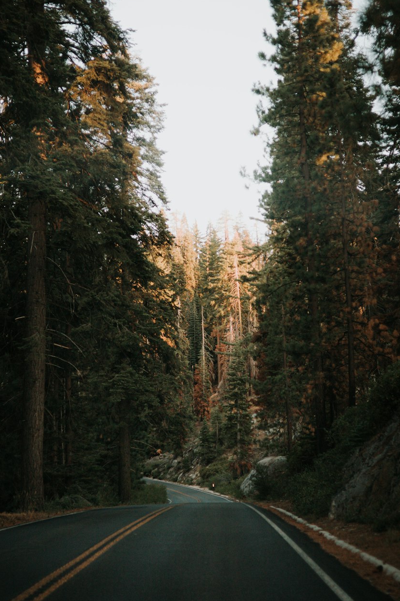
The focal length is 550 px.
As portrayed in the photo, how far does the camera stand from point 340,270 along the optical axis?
73.1ft

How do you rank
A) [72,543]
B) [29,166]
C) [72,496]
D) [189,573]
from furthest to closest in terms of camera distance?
[72,496] → [29,166] → [72,543] → [189,573]

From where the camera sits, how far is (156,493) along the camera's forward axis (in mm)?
33902

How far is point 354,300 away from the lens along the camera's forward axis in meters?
24.5

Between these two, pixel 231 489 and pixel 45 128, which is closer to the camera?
pixel 45 128

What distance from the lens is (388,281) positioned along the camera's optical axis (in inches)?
919

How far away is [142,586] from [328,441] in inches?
628

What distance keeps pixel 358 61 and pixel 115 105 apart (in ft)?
37.9

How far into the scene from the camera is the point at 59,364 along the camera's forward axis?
902 inches

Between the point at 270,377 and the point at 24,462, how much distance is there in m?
18.9

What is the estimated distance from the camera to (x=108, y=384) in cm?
2412

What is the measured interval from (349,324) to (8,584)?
17.4 m

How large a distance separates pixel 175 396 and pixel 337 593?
2086 centimetres

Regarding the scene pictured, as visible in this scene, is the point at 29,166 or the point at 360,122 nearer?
the point at 360,122

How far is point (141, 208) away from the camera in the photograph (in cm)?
2421

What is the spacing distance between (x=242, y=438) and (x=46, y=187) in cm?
4330

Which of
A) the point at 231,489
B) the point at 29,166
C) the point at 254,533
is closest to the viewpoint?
the point at 254,533

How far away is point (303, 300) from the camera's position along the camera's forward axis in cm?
2564

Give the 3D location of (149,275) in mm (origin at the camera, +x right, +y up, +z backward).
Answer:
(-2071, 1011, -22673)

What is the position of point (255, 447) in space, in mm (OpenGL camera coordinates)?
(5682, -15041, -57103)

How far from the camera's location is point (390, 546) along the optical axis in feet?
29.7

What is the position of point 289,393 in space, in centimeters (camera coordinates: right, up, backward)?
(521, -543, -3242)

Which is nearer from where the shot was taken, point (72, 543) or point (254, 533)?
point (72, 543)
